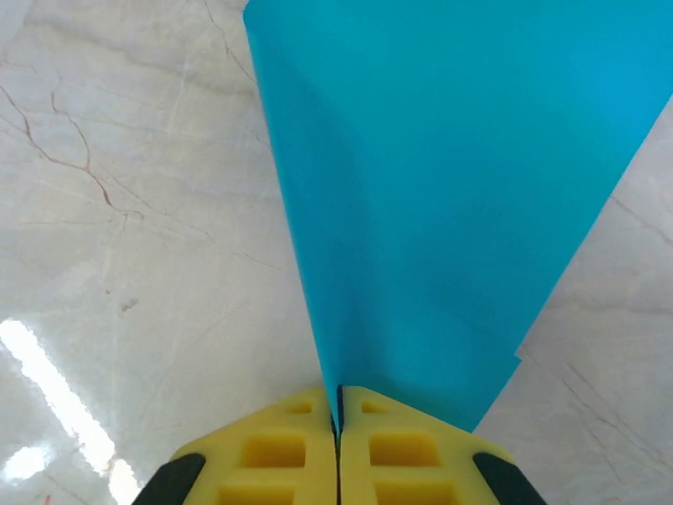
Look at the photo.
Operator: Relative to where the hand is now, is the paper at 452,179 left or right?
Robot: right
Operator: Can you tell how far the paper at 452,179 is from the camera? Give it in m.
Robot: 0.111
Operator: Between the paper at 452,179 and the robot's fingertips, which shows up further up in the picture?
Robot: the paper at 452,179
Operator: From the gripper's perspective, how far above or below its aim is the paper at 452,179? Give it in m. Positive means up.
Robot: 0.041
